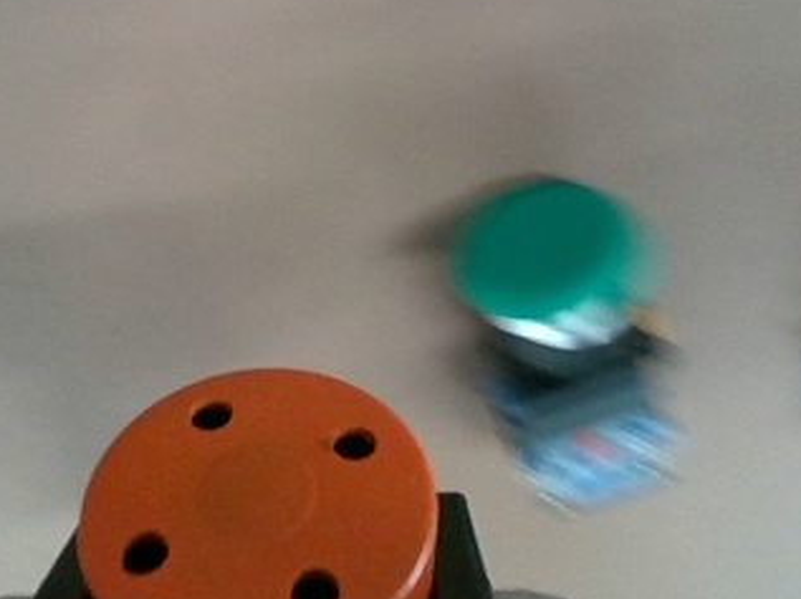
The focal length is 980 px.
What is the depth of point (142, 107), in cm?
18.6
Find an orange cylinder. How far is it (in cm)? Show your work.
Position in the image: (258, 516)
Edges: (84, 569), (430, 569)
Span in the image = 430 - 84 = 346 px
Physical span ≈ 4.2 cm
Distance from the camera = focal length * physical span / span in the image = 980 * 4.2 / 346 = 11.9 cm
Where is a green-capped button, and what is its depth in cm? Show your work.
Position in the image: (549, 251)
Edges: (456, 250), (653, 250)
Span in the image = 653 - 456 = 197 px
Physical span ≈ 4.0 cm
Distance from the camera = focal length * physical span / span in the image = 980 * 4.0 / 197 = 19.9 cm
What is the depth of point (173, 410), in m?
0.137
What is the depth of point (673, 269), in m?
0.232
